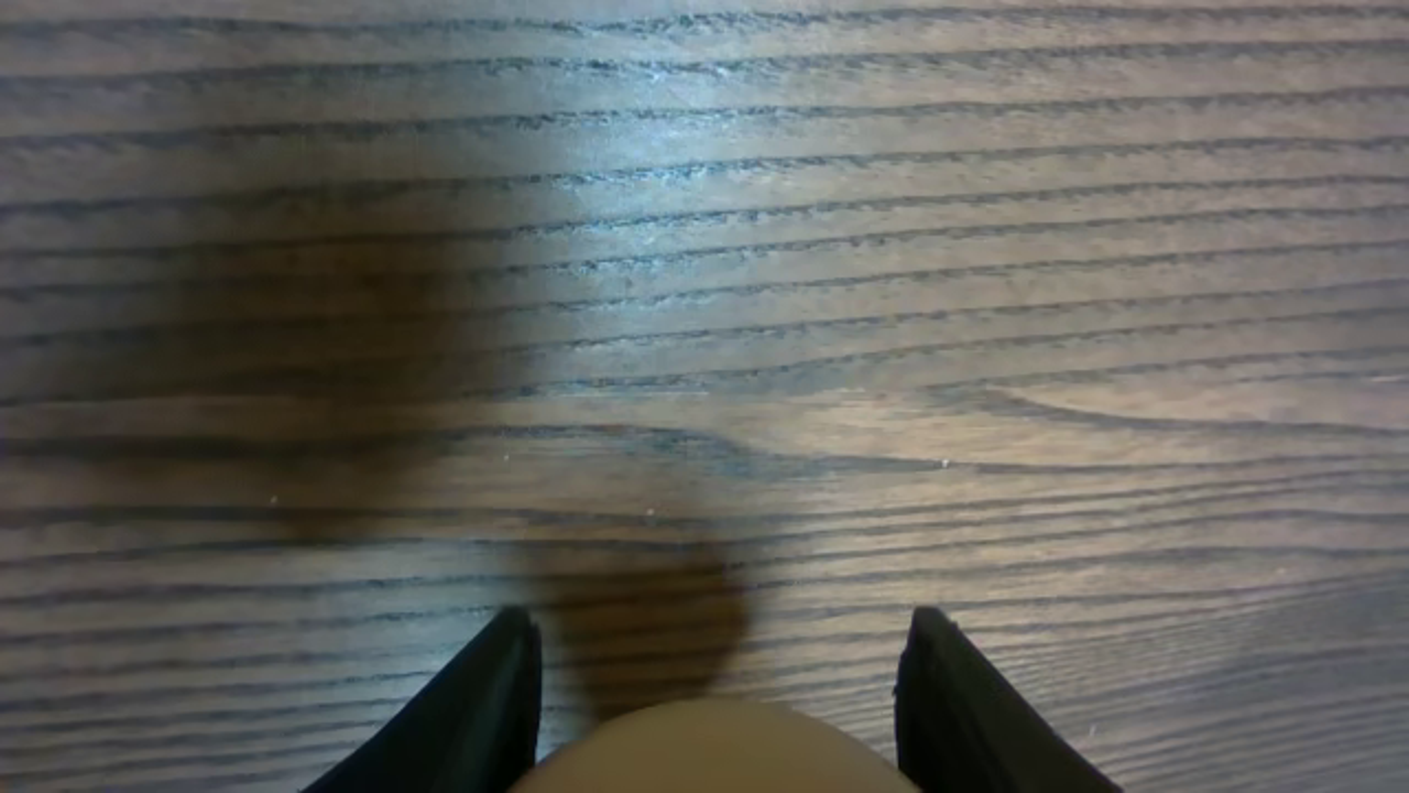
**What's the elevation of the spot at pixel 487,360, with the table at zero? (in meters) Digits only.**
0.000

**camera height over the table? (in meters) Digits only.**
0.111

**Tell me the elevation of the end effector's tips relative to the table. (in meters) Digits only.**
0.030

